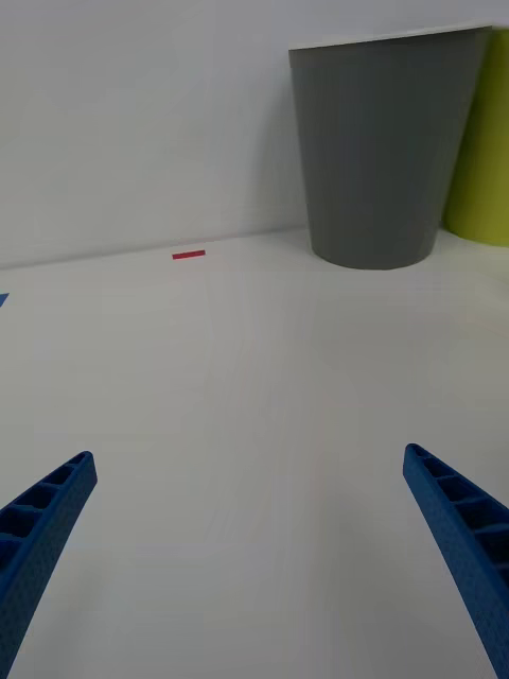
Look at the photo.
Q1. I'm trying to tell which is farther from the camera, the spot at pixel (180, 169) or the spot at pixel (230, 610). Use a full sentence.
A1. As for the spot at pixel (180, 169) and the spot at pixel (230, 610), the farther away is the spot at pixel (180, 169).

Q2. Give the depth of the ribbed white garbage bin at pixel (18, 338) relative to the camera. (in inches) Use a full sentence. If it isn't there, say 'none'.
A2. none

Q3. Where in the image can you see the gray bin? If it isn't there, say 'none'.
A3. (376, 150)

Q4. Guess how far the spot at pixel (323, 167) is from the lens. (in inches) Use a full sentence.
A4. The distance between the camera and the spot at pixel (323, 167) comes out to 17.7 inches.

